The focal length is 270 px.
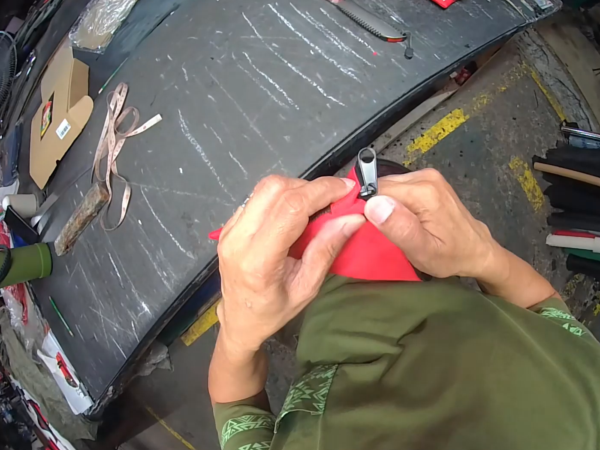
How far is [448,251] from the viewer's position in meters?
0.164

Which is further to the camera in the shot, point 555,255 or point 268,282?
point 555,255

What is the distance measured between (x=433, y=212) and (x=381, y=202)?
0.040 m

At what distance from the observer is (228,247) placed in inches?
6.30

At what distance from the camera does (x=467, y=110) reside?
109.6 cm

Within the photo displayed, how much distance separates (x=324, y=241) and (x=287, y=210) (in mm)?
38

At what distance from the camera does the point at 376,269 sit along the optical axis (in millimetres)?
271

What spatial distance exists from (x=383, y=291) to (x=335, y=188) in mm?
229

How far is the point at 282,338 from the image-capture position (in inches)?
22.76

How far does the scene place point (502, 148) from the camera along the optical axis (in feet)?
3.552

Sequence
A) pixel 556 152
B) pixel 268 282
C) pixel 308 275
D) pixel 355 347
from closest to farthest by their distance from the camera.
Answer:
pixel 268 282 < pixel 308 275 < pixel 355 347 < pixel 556 152

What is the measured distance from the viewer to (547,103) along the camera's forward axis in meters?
0.994

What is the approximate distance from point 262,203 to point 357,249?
141 millimetres

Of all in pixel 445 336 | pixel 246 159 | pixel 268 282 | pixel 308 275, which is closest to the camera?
pixel 268 282

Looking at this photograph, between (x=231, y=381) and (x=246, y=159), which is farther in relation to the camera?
(x=246, y=159)

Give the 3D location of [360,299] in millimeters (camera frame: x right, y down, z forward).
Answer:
(82, 102, 344)

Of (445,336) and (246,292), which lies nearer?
(246,292)

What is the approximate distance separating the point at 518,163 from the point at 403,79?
1.303m

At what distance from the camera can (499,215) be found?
1099 mm

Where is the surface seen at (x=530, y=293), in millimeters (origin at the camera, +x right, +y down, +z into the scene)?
(277, 81, 221)

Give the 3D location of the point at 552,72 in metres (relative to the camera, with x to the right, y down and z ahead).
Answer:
(1.508, -1.017, 0.848)

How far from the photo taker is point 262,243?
14.7 centimetres

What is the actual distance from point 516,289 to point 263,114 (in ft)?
1.347
